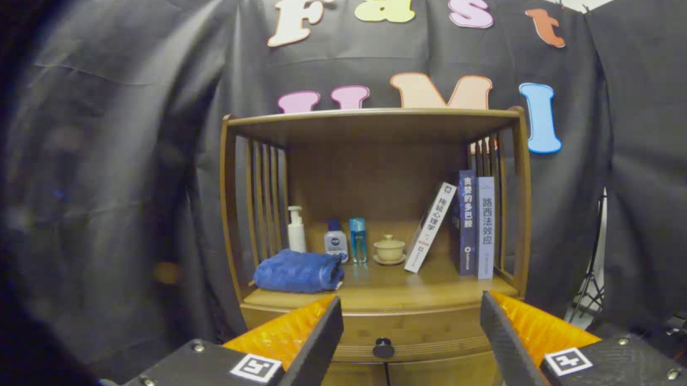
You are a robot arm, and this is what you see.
> What depth would a depth sensor at the camera report for the spot at pixel <293, 255> (cm)? Answer in JSON.
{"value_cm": 63.5}
> Taking 90 centimeters as the threshold, is the countertop at <380, 293> beyond it from the camera? Answer in JSON.
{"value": false}
> is the wooden cabinet at <376, 216> behind the spot at pixel <258, 363> depth-wise
Answer in JSON.
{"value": true}
> distance from camera to the spot at pixel <248, 69> (cm)? Answer in JSON.
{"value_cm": 91.3}
> Depth reading at the spot at pixel <483, 268> (cm)? Answer in JSON.
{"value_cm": 50.4}
> Find the distance between the spot at pixel <420, 74> and the camera. In cm, please. Answer in JSON.
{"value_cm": 82.6}
> From this vantage point, how far off is the spot at pixel <308, 54> (cm)? Answer in JSON.
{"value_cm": 89.4}
